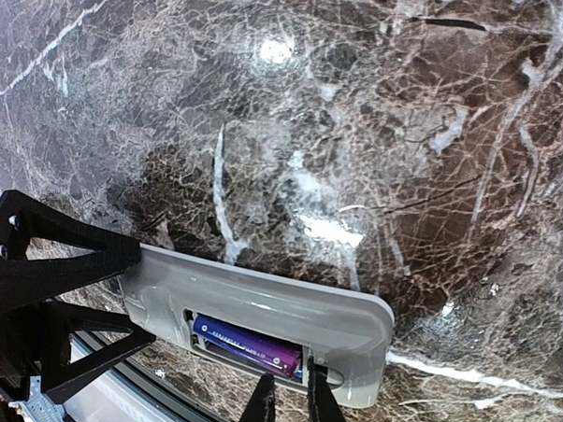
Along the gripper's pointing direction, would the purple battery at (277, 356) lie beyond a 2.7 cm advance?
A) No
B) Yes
A
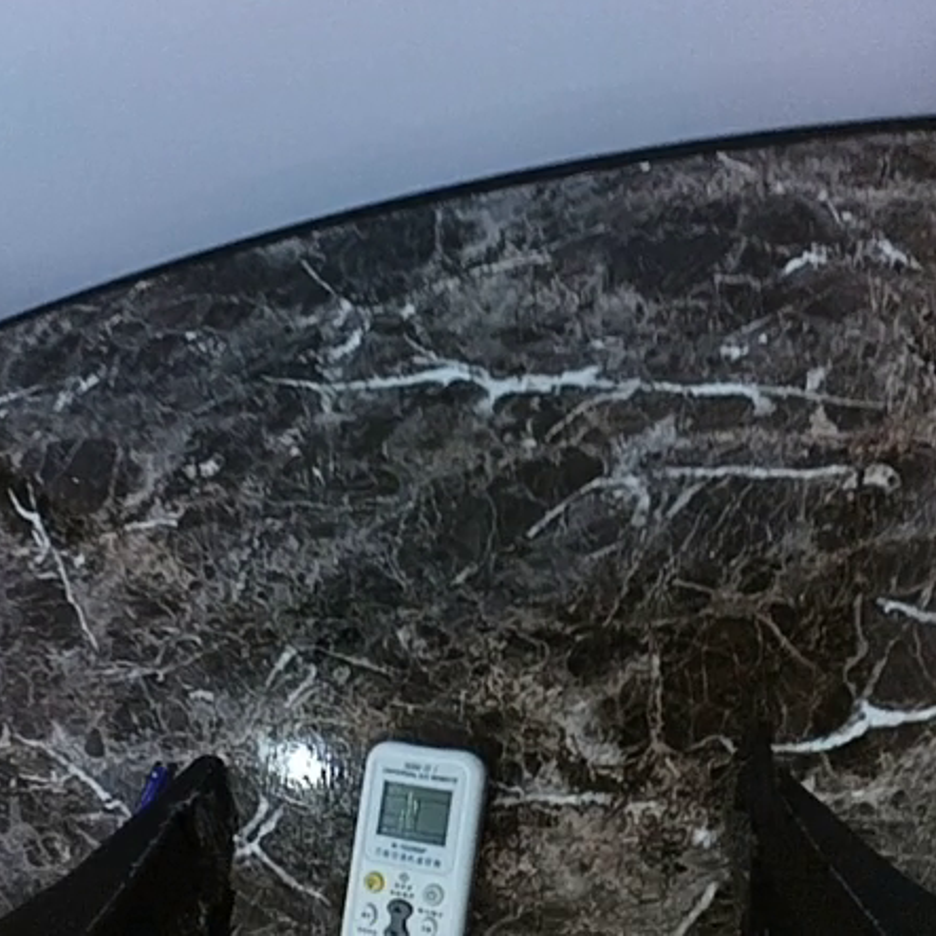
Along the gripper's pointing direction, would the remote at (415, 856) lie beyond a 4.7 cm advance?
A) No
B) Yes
B
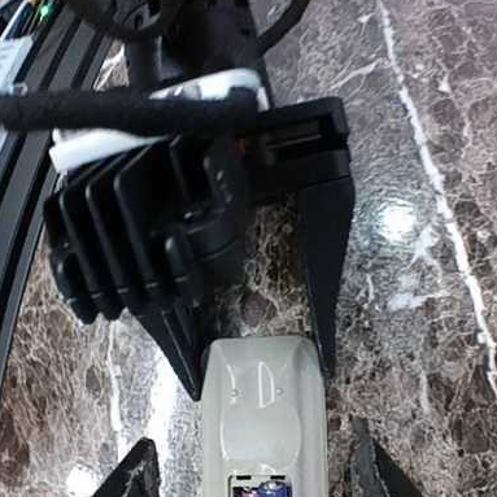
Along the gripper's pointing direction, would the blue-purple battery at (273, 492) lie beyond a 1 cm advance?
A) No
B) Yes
B
